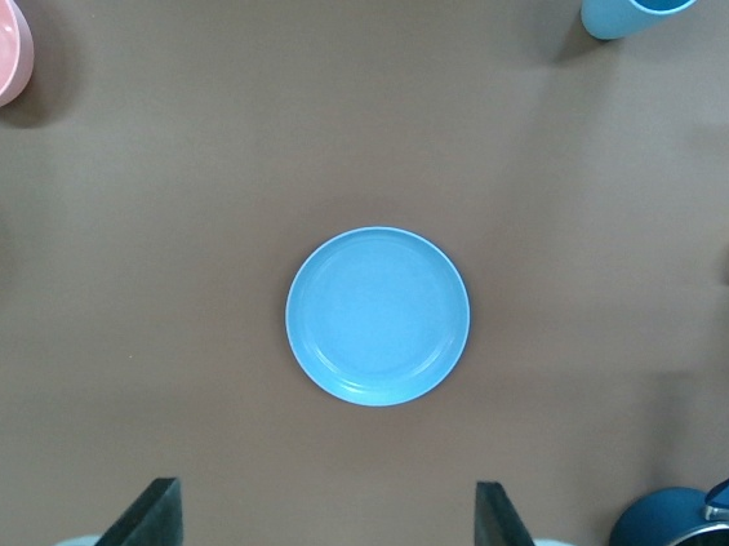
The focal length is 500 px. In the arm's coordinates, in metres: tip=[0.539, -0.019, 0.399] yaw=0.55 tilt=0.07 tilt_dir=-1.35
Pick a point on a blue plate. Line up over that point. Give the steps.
Blue plate: at (377, 316)
Where the gripper would land: (360, 300)
Offset right in the image ≈ 0.018 m
Offset up in the image ≈ -0.018 m
Image right, in the arm's axes = (cos(yaw), sin(yaw)) = (cos(0.55), sin(0.55)) = (0.853, 0.523)
Image up, in the arm's axes = (-sin(yaw), cos(yaw)) = (-0.523, 0.853)
Move = offset right · image right + offset up · image up = 0.018 · (0.853, 0.523) + (-0.018) · (-0.523, 0.853) = (0.025, -0.006) m
Goal = tip + move = (0.539, -0.019) + (0.025, -0.006) = (0.564, -0.025) m
Distance to move = √(0.025² + (-0.006)²) = 0.026 m
Lined up before moving (within 0.02 m)? 0.026 ≥ 0.02, so no
